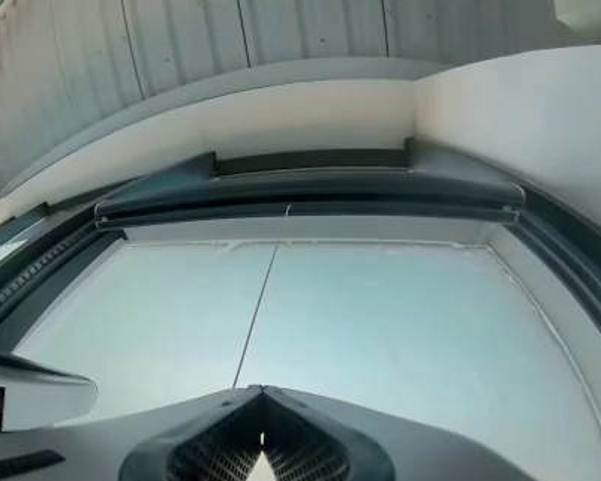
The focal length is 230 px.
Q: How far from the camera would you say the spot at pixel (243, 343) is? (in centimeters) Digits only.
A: 20.8
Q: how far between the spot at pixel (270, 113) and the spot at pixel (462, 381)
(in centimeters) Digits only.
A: 107.6
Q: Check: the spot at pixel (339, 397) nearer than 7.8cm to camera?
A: nope
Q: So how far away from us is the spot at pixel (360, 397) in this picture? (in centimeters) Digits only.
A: 15.8
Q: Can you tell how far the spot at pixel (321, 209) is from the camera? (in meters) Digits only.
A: 0.327
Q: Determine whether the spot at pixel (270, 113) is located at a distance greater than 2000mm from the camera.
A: nope
